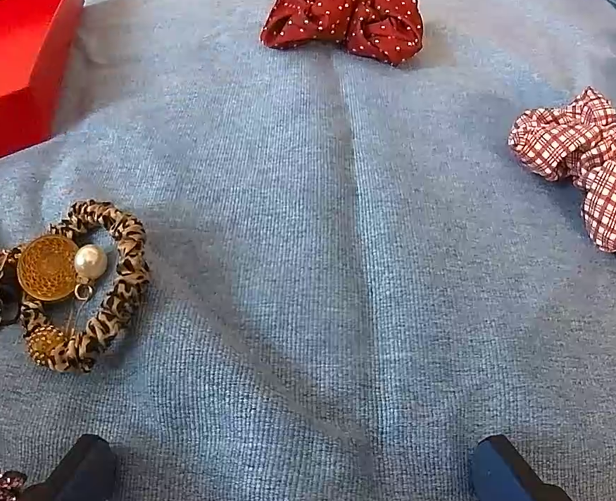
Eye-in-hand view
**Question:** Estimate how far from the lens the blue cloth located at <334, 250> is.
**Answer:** 14 centimetres

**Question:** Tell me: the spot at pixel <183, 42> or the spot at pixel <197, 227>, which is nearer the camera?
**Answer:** the spot at pixel <197, 227>

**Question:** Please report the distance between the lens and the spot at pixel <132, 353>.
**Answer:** 12 centimetres

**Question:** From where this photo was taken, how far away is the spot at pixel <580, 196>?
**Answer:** 16 centimetres

